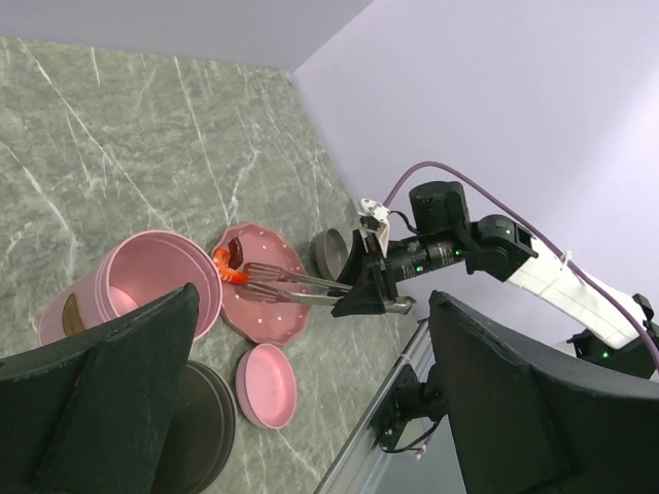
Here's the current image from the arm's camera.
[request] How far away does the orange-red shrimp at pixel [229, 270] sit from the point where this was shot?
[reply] around 22.3 inches
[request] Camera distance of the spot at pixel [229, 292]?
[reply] around 22.6 inches
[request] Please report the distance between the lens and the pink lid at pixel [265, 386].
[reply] around 22.2 inches
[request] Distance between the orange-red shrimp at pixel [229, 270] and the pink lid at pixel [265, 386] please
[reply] around 6.7 inches
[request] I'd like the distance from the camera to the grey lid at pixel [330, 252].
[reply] around 31.6 inches
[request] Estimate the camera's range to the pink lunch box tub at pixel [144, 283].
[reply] around 17.1 inches
